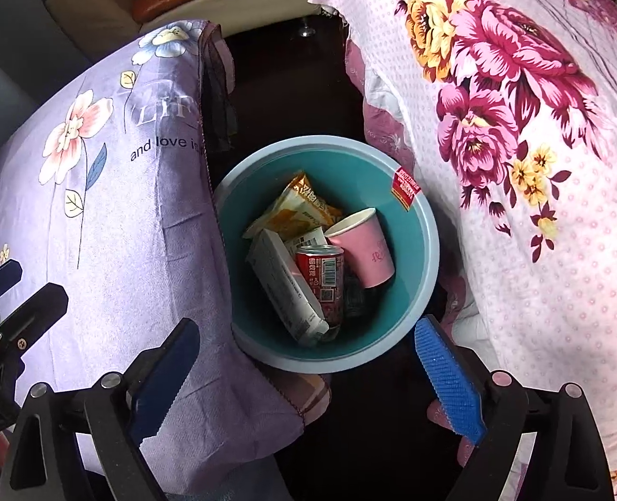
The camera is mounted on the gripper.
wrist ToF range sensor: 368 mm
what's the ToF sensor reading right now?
The ToF sensor reads 368 mm.

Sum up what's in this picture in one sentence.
A gripper is held over a round teal bin with some trash in it, with floral fabric on both sides.

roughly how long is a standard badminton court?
A standard badminton court is 13.4 m long.

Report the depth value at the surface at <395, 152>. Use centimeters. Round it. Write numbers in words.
fifty-five centimetres

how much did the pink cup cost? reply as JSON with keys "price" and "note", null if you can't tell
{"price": null, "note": "can't tell the cup's price from a photo"}

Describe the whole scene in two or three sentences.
Looking down, there's a round teal bin on a dark floor holding a pink cup, a red can, a white box and a crumpled wrapper. Purple fabric with flowers and lettering is on the left, and pale pink fabric with large magenta flowers is on the right. Black gripper fingers with blue pads come in from the bottom.

